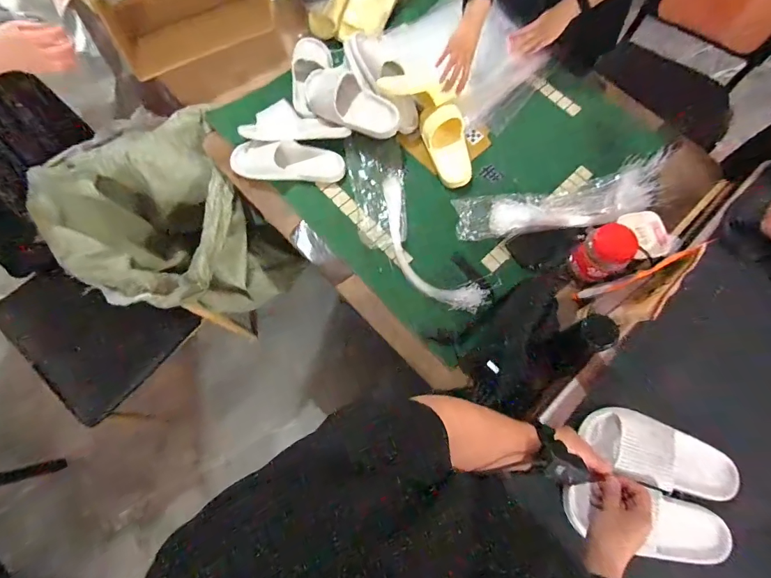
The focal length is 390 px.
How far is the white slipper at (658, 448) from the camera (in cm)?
65.9
